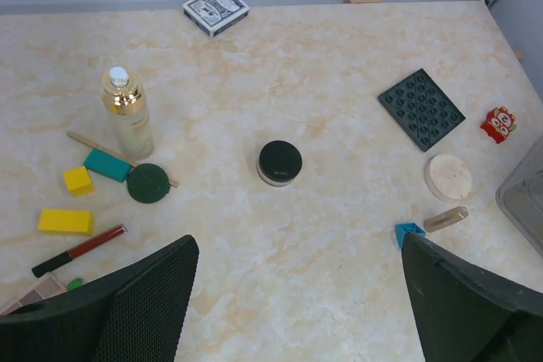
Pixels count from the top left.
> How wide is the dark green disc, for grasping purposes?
5 centimetres
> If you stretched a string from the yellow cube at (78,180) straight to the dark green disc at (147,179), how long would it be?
8 centimetres
